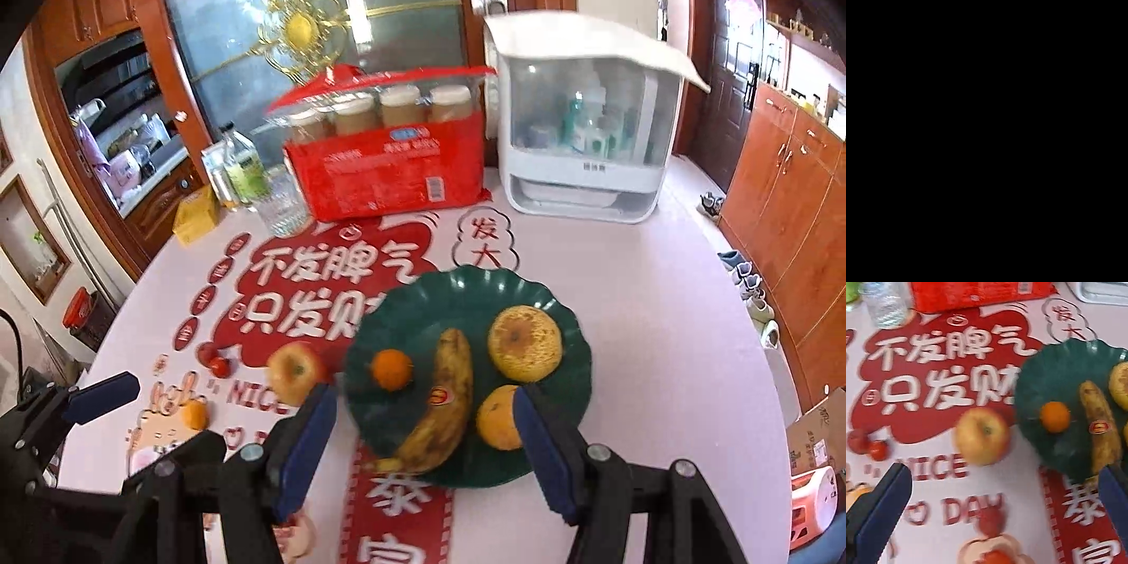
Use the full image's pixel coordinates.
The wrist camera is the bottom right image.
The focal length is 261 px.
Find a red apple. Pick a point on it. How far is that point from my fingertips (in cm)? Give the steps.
Where the fingertips would meet: at (1001, 465), depth ~ 13.1 cm
Red apple: at (982, 435), depth ~ 27.3 cm
Ahead = object depth - fingertip depth = 27.3 - 13.1 = 14.2 cm
Right of the fingertips ~ -2.0 cm
Down from the fingertips ~ 0.6 cm
Total distance = sqrt(ahead**2 + right**2 + down**2) = sqrt(14.2**2 + (-2.0)**2 + 0.6**2) = 14.4 cm
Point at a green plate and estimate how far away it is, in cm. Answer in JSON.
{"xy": [1046, 373], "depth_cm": 37.3}
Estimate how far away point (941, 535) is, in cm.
25.6
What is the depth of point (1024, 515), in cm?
27.3
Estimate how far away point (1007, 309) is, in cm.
49.1
